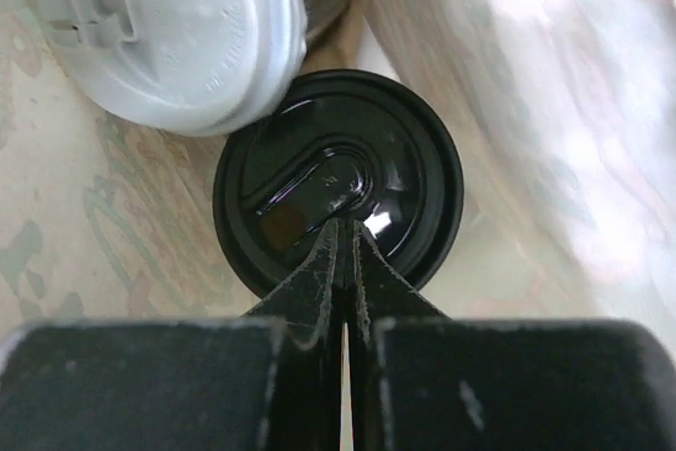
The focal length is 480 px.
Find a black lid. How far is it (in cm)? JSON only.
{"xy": [352, 147], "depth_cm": 16.1}
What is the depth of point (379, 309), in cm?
8.1
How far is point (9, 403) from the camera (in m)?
0.031
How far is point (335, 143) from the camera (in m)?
0.161
